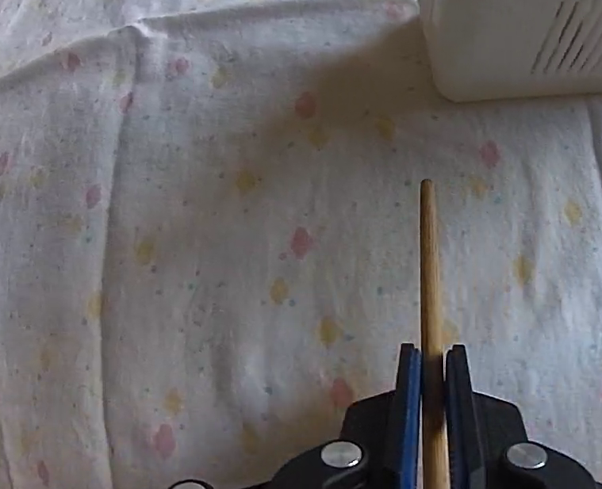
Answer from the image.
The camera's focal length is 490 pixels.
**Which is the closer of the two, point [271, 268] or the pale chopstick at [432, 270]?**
Looks like the pale chopstick at [432, 270].

